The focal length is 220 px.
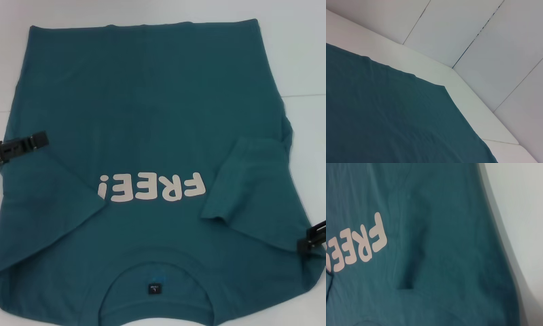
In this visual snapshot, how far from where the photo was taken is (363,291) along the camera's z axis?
1.105ft

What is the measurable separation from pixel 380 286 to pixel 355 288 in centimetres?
6.4

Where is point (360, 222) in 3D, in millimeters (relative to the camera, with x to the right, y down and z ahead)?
(-107, -31, 330)

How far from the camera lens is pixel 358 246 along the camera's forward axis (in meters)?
0.338

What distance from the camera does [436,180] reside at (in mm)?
236

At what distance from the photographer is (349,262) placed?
356 mm

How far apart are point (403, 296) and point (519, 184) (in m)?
0.182

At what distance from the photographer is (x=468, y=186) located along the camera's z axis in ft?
0.698

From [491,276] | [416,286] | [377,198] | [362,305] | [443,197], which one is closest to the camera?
[491,276]

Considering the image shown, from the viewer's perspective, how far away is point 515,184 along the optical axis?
189mm

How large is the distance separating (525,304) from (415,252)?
0.127 m

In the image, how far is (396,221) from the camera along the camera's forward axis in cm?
27.9

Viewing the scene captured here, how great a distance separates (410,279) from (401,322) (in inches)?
2.37

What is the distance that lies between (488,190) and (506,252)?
5.9 cm

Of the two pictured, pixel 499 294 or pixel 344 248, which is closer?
pixel 499 294

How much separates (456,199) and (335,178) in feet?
0.802

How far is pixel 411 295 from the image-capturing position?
0.270 m

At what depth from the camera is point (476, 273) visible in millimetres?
213

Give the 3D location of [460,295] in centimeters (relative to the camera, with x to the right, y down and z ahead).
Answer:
(2.6, 5.2, 22.6)

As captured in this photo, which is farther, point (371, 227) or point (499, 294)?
point (371, 227)

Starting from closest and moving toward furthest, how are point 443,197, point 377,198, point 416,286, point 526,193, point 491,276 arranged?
point 526,193, point 491,276, point 443,197, point 416,286, point 377,198

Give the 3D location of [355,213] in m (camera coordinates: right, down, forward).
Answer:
(-0.116, -0.045, 0.338)
